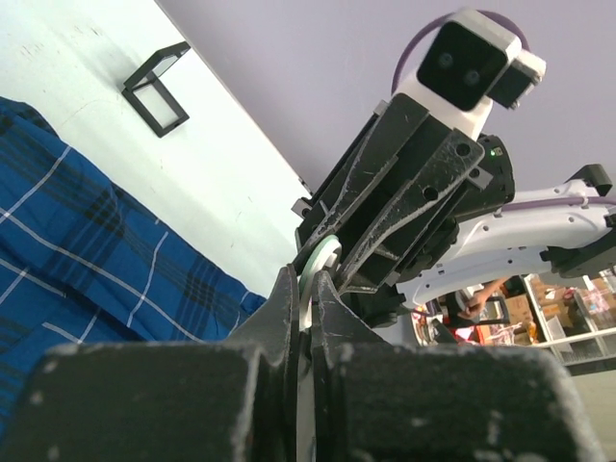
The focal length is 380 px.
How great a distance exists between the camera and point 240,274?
0.500 metres

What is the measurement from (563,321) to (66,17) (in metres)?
4.596

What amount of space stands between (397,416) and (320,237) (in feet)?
0.476

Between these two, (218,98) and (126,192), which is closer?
(126,192)

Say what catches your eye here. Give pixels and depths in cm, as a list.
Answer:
- disc (317, 264): 14.9 cm
- shirt (87, 250): 31.9 cm

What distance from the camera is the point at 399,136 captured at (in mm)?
207

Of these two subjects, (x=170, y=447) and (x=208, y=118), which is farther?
(x=208, y=118)

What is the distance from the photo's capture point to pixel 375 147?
20.5 centimetres

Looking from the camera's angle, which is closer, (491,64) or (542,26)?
(491,64)

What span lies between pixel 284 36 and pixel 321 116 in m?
0.159

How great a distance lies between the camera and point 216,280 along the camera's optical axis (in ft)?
1.452

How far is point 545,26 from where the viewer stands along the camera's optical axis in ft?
1.855

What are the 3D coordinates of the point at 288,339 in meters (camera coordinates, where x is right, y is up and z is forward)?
(-0.005, -0.023, 0.082)

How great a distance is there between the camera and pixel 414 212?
194 mm

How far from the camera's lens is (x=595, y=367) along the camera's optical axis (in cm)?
358.7

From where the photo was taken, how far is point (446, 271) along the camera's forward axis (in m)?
0.507

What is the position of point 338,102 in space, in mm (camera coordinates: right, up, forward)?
(52, 249, 712)

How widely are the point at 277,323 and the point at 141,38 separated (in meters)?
0.563
